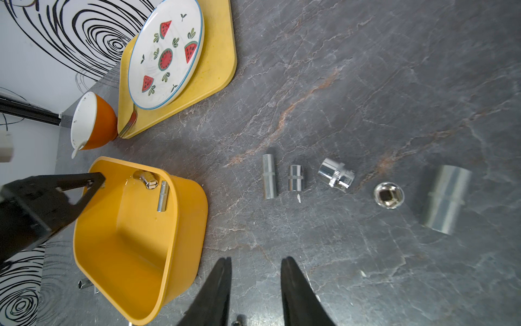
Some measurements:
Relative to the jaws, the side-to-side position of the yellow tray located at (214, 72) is 6.6 cm left.
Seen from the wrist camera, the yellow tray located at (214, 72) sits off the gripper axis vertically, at 7.8 cm up.
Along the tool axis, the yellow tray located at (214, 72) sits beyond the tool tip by 25.0 cm.
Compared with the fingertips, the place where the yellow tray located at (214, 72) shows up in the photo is higher.
